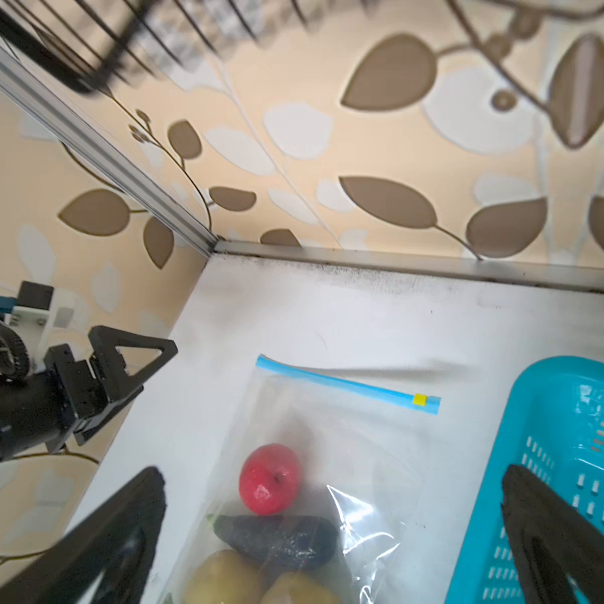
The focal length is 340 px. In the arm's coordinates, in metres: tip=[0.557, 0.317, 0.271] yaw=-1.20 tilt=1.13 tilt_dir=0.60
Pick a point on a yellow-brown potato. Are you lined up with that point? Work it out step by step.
Yellow-brown potato: pixel (226, 582)
Spot straight below the gripper: (463, 523)
Error right in the picture ≈ -0.215 m
Error up in the picture ≈ -0.040 m
Picture right, in the arm's axes = (cos(yaw), sin(yaw)) = (cos(-1.20), sin(-1.20)) = (0.362, -0.932)
Picture up, in the arm's axes = (-sin(yaw), cos(yaw)) = (0.932, 0.362)
Move = error right × picture right + error up × picture up = -0.215 × (0.362, -0.932) + (-0.040) × (0.932, 0.362) = (-0.115, 0.186) m
New position = tip + move = (0.557, 0.317) + (-0.115, 0.186) = (0.442, 0.503) m
Length of the move = √((-0.115)² + 0.186²) = 0.219 m
Lined up (within 0.02 m)? 0.219 ≥ 0.02, so no
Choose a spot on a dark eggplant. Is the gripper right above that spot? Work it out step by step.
Dark eggplant: pixel (289, 542)
Spot straight below the gripper: (463, 523)
Error right in the picture ≈ -0.153 m
Error up in the picture ≈ -0.011 m
Picture right, in the arm's axes = (cos(yaw), sin(yaw)) = (cos(-1.20), sin(-1.20)) = (0.362, -0.932)
Picture up, in the arm's axes = (-sin(yaw), cos(yaw)) = (0.932, 0.362)
Move = error right × picture right + error up × picture up = -0.153 × (0.362, -0.932) + (-0.011) × (0.932, 0.362) = (-0.066, 0.139) m
New position = tip + move = (0.557, 0.317) + (-0.066, 0.139) = (0.491, 0.456) m
Length of the move = √((-0.066)² + 0.139²) = 0.154 m
Lined up (within 0.02 m)? 0.154 ≥ 0.02, so no
